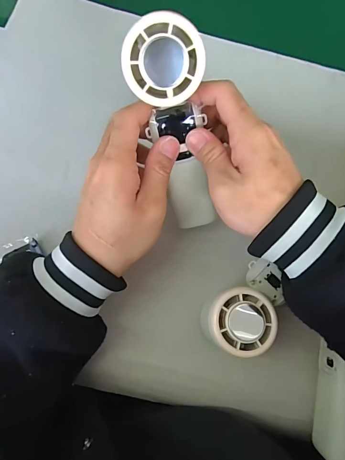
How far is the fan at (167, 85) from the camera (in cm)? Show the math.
Edges: (167, 10), (180, 227)
Actual size: about 17.1 cm
Size in pixels = sqrt((180 - 167)^2 + (227 - 10)^2) = 217 px
Focal length: about 320 px
Distance = focal length * actual size / size in pixels = 320 * 17.1 / 217 = 25.2 cm
